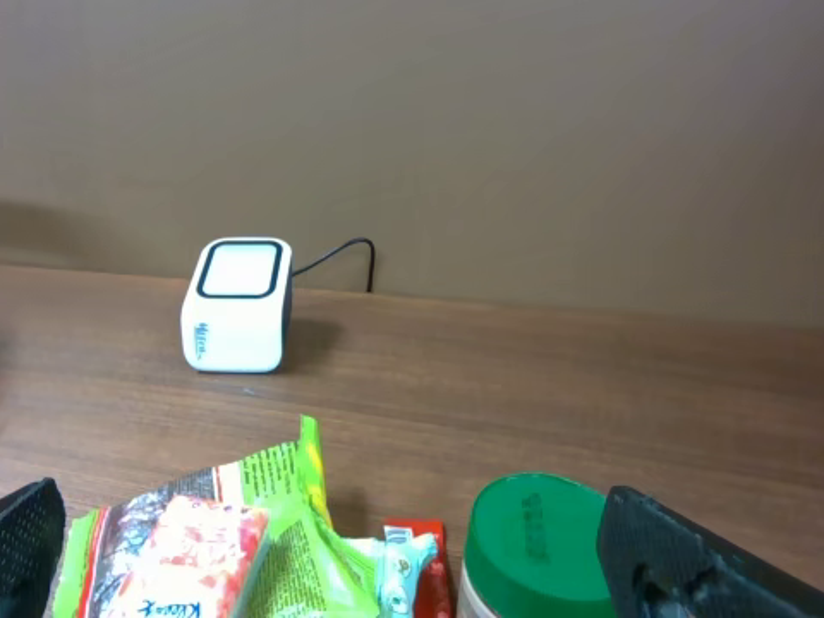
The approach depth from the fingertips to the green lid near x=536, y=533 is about 9.3cm.
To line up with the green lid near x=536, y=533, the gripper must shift right.
